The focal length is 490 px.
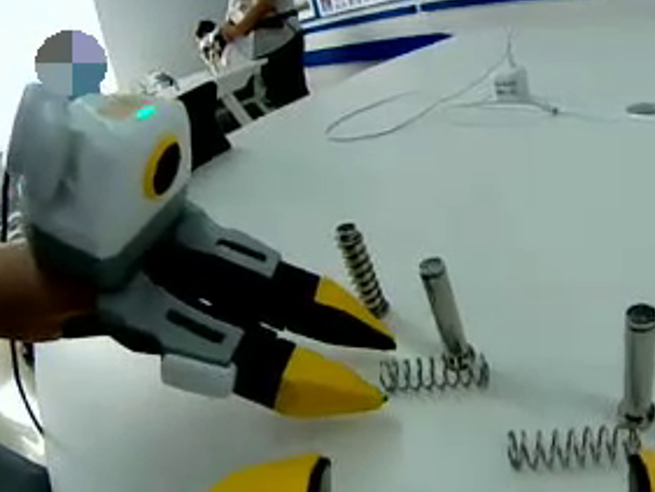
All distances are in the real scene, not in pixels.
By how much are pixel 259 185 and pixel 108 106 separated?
0.391 metres

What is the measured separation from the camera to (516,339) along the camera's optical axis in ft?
0.747

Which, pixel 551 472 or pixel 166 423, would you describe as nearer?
pixel 551 472

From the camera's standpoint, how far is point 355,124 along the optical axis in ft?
2.174

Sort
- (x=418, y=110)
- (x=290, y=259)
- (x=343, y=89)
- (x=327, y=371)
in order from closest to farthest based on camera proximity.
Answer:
(x=327, y=371) → (x=290, y=259) → (x=418, y=110) → (x=343, y=89)

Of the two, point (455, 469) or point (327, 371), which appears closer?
point (455, 469)

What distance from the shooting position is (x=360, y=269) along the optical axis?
0.897 feet

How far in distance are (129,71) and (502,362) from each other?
15.706 feet

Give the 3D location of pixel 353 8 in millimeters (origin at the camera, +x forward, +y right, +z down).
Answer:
(3395, 101, -1767)

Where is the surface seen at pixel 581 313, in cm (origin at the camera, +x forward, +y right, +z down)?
(22.3, 12.7, 3.6)

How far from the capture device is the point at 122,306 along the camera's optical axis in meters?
0.195

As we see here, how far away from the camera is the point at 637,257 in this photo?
0.239m

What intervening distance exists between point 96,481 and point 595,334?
0.289 metres

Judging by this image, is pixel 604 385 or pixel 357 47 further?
pixel 357 47

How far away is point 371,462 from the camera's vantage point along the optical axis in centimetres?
19.9

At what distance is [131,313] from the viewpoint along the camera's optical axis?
0.195 meters

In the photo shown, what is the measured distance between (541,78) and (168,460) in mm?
643

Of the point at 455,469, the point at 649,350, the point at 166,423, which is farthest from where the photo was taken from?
the point at 166,423

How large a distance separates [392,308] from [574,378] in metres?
0.120

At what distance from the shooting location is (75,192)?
171 mm

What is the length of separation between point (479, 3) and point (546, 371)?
2.786 metres

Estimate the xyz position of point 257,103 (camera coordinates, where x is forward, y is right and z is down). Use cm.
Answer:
(250.4, -39.6, -72.8)

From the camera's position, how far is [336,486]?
19.4cm
